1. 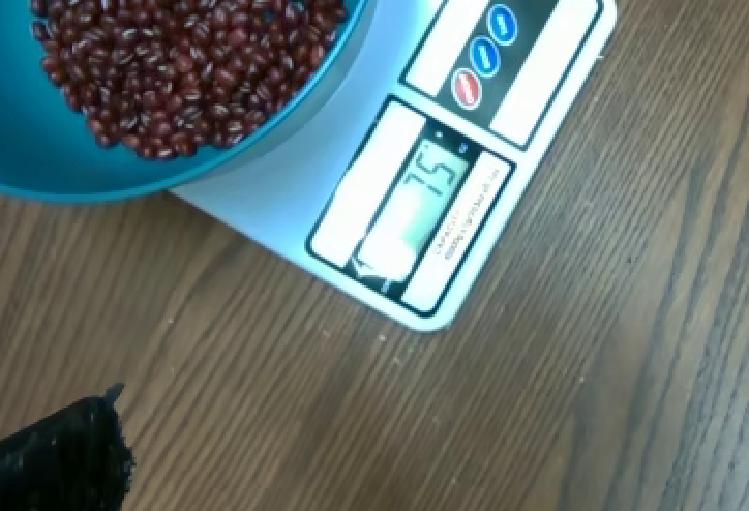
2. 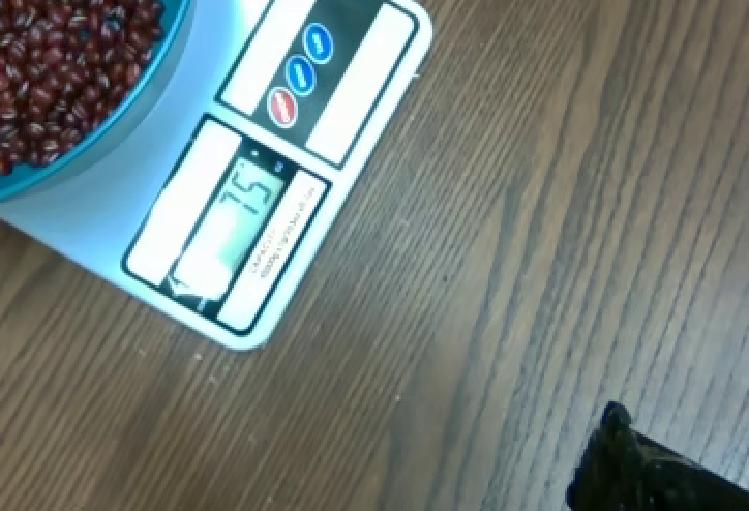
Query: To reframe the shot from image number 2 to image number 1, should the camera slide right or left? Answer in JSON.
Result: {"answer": "left"}
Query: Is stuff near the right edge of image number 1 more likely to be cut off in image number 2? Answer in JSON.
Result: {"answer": "no"}
